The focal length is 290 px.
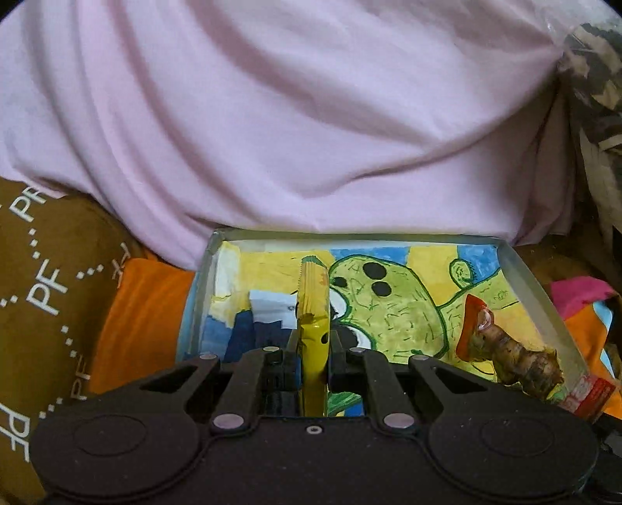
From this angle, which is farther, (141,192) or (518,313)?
(518,313)

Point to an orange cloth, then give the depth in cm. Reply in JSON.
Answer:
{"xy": [132, 323], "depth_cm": 19.4}

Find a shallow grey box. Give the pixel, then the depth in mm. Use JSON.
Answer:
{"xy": [533, 284], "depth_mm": 269}

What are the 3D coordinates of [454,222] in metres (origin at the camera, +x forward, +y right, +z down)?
(0.298, 0.157, -0.052)

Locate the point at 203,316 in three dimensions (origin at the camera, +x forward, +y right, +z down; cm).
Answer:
(20.9, -8.4, 3.6)

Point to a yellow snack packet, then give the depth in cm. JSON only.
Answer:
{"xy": [313, 307], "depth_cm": 11.4}

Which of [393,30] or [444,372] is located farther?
[393,30]

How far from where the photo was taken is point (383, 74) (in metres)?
0.220

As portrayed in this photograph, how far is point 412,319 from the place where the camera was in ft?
0.837

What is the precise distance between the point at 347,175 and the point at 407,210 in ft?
0.251

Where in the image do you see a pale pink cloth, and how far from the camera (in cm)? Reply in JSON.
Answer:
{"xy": [292, 117], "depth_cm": 22.7}

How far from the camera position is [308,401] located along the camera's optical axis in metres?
0.124

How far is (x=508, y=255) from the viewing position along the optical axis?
0.308 m

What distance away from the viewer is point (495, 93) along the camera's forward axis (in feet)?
0.794

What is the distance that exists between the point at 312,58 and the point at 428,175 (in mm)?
170

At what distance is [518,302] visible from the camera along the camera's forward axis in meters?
0.282

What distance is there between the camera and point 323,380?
12.0 cm

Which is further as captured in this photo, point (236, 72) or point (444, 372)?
point (236, 72)

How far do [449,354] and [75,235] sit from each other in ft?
1.032

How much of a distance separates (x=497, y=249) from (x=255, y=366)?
35.3 centimetres

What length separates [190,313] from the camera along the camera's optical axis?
0.222 meters
